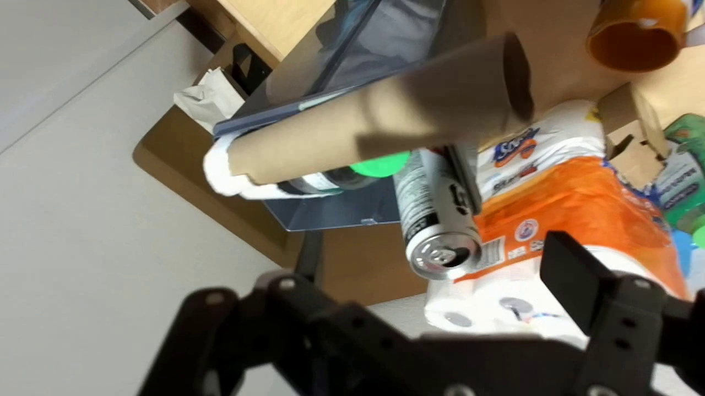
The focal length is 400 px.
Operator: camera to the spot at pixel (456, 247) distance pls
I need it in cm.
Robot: 27.4 cm
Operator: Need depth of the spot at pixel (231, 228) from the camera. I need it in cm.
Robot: 133.6 cm
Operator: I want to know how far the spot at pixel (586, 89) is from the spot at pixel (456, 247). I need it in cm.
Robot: 48.3 cm
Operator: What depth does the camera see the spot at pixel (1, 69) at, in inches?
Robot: 44.2 in
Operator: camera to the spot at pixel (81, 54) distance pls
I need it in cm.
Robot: 128.7 cm
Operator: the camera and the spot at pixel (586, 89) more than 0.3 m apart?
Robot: yes
